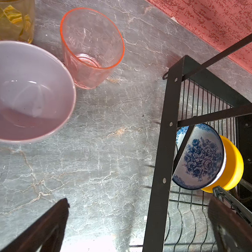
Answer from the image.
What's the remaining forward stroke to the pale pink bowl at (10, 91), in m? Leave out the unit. 0.148
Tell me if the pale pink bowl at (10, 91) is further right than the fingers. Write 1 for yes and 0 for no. 0
